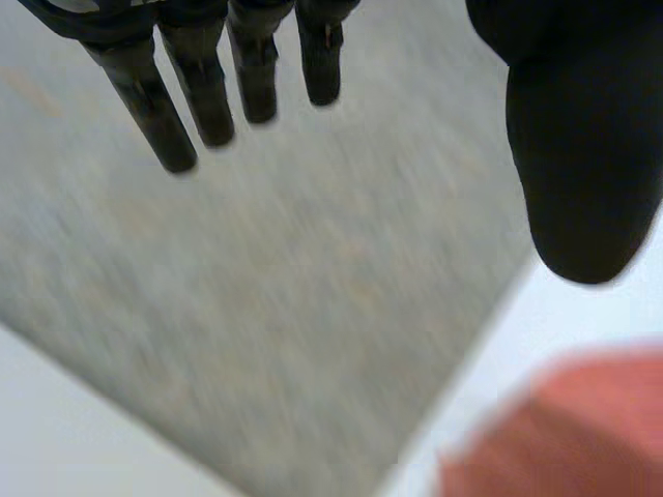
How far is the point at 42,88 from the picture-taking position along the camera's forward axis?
18.15 inches

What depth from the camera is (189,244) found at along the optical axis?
1.521 feet

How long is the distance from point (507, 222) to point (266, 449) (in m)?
0.390

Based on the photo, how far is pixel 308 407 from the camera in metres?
0.464

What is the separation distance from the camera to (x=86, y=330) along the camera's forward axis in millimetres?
447

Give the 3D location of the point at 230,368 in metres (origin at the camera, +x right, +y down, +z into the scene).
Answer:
(-0.115, 0.131, 0.459)

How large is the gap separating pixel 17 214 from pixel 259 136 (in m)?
0.284

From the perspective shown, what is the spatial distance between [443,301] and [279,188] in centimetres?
23.6

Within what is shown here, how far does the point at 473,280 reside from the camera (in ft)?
1.603

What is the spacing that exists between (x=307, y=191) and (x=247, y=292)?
13.7cm

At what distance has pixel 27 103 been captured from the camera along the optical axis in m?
0.458

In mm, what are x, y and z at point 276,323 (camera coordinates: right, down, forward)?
(-65, 82, 466)

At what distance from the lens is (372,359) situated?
473 millimetres

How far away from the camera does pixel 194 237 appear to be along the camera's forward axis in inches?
18.30

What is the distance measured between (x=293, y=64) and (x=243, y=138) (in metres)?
0.109

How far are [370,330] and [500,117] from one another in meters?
0.311

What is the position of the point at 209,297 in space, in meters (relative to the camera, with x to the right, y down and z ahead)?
(-0.139, 0.052, 0.462)

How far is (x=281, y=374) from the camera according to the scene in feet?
1.520
